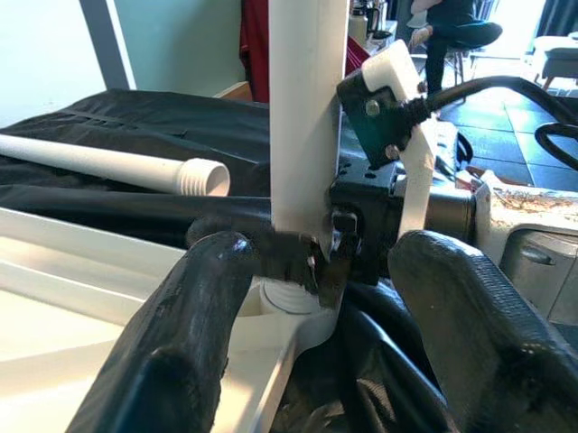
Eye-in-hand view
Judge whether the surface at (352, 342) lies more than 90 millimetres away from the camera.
yes
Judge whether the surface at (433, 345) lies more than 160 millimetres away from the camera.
no
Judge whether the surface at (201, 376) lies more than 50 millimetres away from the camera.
yes
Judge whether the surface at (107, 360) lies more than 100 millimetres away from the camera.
no
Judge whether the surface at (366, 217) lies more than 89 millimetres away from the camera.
yes
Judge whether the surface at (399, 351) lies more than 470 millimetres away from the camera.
no
